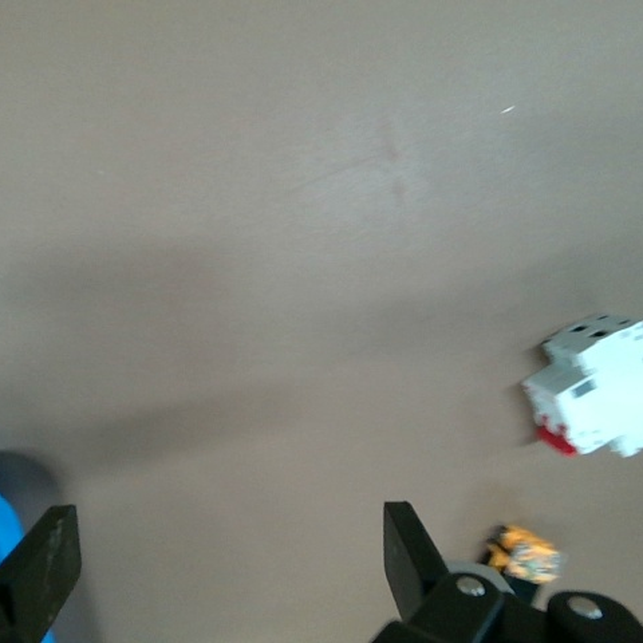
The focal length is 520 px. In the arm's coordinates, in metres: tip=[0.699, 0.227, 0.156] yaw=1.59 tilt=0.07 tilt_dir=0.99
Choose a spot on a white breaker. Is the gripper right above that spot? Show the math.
White breaker: pixel (604, 389)
Where the gripper would land: (230, 381)
Error right in the image ≈ 0.221 m
Error up in the image ≈ -0.004 m
Image right, in the arm's axes = (cos(yaw), sin(yaw)) = (cos(1.59), sin(1.59)) = (-0.019, 1.000)
Image up, in the arm's axes = (-sin(yaw), cos(yaw)) = (-1.000, -0.019)
Move = error right · image right + error up · image up = 0.221 · (-0.019, 1.000) + (-0.004) · (-1.000, -0.019) = (0.000, 0.221) m
New position = tip + move = (0.699, 0.227) + (0.000, 0.221) = (0.699, 0.448) m
Length of the move = √(0.000² + 0.221²) = 0.221 m
Lined up (within 0.02 m)? 0.221 ≥ 0.02, so no
